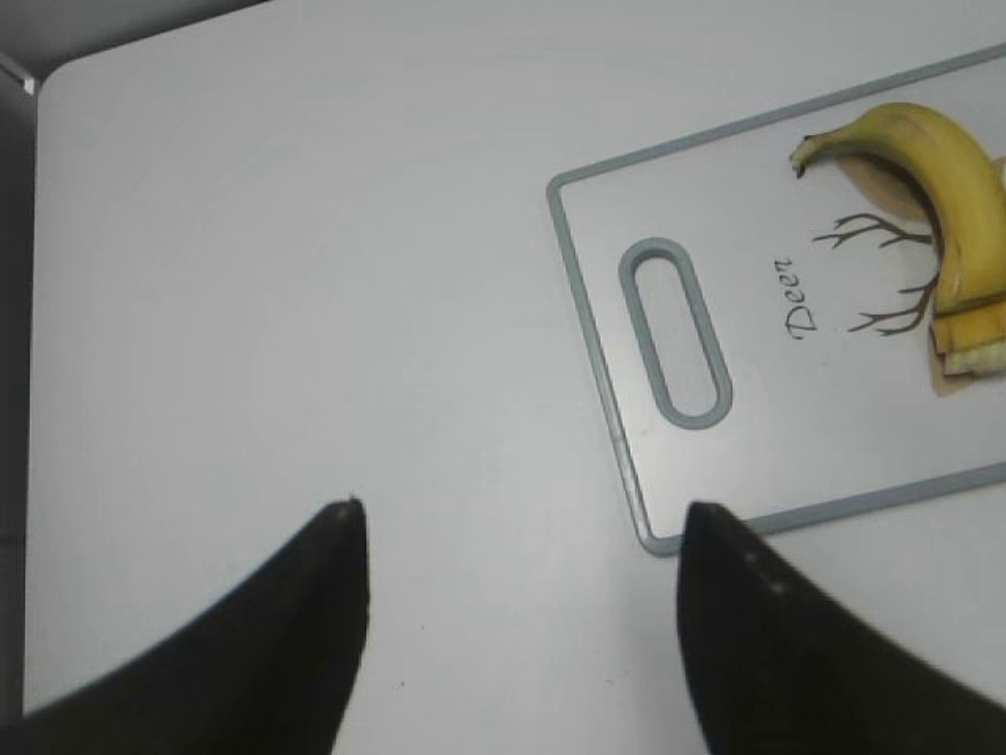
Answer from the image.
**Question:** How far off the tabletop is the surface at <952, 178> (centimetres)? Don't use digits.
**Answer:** Four centimetres

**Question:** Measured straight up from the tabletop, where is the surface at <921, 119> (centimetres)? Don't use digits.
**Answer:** Four centimetres

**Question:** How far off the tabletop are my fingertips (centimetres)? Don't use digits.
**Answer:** Thirty centimetres

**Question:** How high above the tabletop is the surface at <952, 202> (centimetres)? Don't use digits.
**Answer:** Four centimetres

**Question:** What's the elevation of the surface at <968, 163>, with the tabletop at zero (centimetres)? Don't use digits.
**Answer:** Four centimetres

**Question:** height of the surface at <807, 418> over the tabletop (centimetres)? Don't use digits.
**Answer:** Zero centimetres

